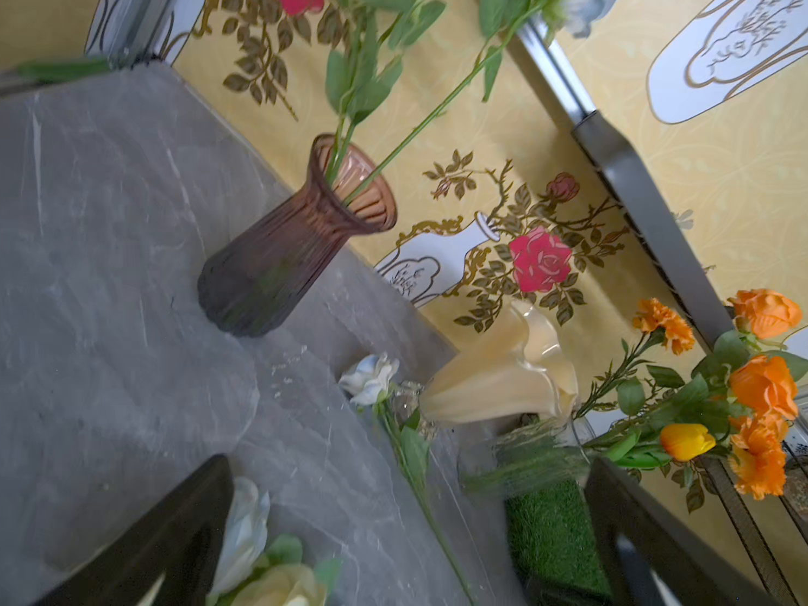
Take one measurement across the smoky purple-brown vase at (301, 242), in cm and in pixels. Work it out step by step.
Real size ≈ 22.6 cm
Edges: (223, 330), (372, 162)
Apparent size = √((372 - 223)² + (330 - 162)²) = 225 px
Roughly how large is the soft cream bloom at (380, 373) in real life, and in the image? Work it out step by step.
Real size ≈ 7.5 cm
Edges: (350, 394), (398, 362)
Apparent size = √((398 - 350)² + (394 - 362)²) = 58 px
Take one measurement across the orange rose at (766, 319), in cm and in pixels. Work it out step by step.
Real size ≈ 5.9 cm
Edges: (763, 289), (768, 338)
Apparent size = √((768 - 763)² + (338 - 289)²) = 49 px
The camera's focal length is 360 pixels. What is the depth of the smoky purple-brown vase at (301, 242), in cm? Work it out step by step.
Distance from the camera = focal length × real size / apparent size = 360 × 22.6 / 225 = 36.2 cm
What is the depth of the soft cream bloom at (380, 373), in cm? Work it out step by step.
Distance from the camera = focal length × real size / apparent size = 360 × 7.5 / 58 = 46.6 cm
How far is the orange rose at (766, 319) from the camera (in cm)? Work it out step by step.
Distance from the camera = focal length × real size / apparent size = 360 × 5.9 / 49 = 43.3 cm
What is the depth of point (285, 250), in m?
0.34
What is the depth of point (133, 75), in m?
0.47
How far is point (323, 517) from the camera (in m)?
0.37
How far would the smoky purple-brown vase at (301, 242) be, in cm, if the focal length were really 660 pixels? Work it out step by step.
Distance from the camera = focal length × real size / apparent size = 660 × 22.6 / 225 = 66.3 cm
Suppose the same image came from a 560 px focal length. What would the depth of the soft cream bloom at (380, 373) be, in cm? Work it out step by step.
Distance from the camera = focal length × real size / apparent size = 560 × 7.5 / 58 = 72.4 cm
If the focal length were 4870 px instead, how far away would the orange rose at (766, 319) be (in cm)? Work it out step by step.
Distance from the camera = focal length × real size / apparent size = 4870 × 5.9 / 49 = 586.4 cm
